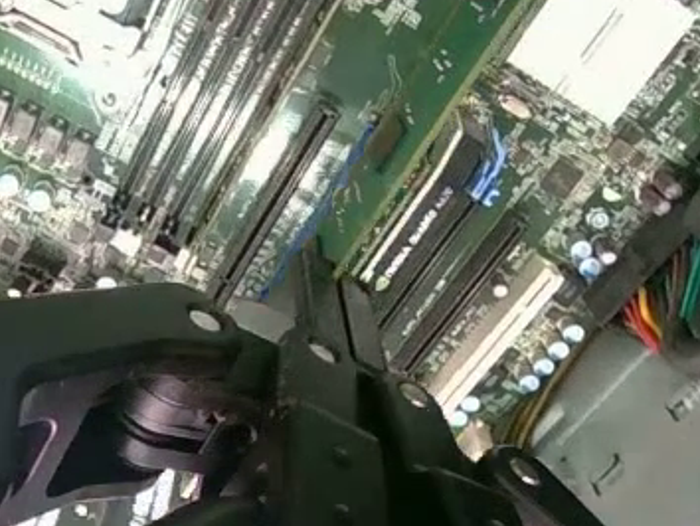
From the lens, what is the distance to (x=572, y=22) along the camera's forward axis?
263 millimetres

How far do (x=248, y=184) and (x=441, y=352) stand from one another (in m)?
0.106

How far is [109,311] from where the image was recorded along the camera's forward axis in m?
0.104

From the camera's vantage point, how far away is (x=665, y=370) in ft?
0.932

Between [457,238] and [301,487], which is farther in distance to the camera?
[457,238]

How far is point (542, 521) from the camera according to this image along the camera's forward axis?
0.115 metres

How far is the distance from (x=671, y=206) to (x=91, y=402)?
24.7cm

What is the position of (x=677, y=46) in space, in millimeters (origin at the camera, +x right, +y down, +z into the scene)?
(107, -71, 278)

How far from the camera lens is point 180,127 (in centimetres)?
27.8

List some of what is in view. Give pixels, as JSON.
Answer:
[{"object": "motherboard", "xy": [428, 50]}]

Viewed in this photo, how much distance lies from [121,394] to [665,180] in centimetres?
23.7

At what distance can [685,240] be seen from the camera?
28.4 cm

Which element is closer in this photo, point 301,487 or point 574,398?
point 301,487

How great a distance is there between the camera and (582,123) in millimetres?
288

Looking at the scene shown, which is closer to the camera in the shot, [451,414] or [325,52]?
[325,52]

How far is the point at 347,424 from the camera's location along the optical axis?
0.104 meters

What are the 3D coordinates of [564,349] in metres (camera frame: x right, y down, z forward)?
(0.084, 0.034, 0.317)

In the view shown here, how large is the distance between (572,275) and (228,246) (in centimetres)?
13.1
